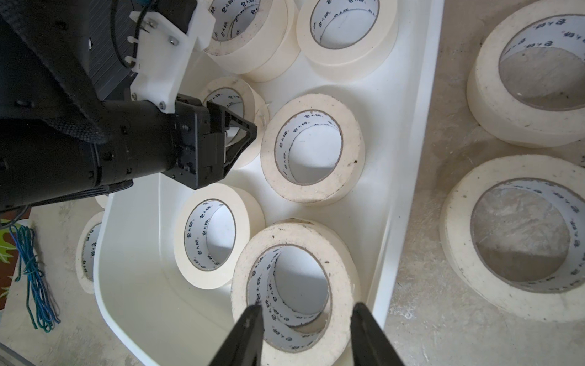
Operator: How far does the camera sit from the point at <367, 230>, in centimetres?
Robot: 25.7
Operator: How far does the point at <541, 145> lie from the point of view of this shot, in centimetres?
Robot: 19.8
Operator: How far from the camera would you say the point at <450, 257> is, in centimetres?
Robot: 20.1
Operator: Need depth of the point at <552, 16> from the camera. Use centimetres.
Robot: 19.2
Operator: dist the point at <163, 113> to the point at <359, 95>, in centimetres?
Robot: 21.0
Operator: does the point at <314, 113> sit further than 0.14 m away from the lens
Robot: Yes
